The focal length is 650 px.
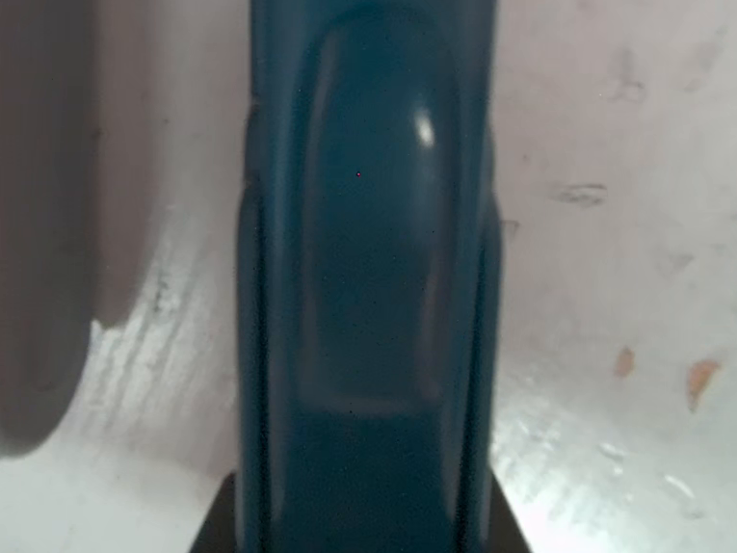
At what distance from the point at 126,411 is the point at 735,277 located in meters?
0.095

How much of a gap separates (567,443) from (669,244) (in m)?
0.034

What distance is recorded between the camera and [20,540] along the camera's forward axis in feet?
0.366

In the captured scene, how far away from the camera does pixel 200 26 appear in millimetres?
85

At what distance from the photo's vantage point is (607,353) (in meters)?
0.106

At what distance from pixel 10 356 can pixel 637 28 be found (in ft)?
0.288

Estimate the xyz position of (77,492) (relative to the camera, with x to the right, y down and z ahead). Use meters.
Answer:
(-0.047, 0.032, 0.109)

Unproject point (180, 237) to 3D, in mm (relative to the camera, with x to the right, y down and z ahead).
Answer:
(-28, -6, 96)

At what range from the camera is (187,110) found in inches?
3.51

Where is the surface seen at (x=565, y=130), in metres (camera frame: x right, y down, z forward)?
(0.028, -0.020, 0.093)

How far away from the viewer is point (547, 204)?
9.7 cm

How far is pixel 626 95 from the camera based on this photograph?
0.299ft

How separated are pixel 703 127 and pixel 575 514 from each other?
0.201 feet

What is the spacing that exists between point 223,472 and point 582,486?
5.8 centimetres

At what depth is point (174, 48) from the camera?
8.6 centimetres

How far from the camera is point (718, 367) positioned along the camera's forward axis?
0.107 meters

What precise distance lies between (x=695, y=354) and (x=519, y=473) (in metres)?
0.032

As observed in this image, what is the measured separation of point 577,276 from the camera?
0.101 m
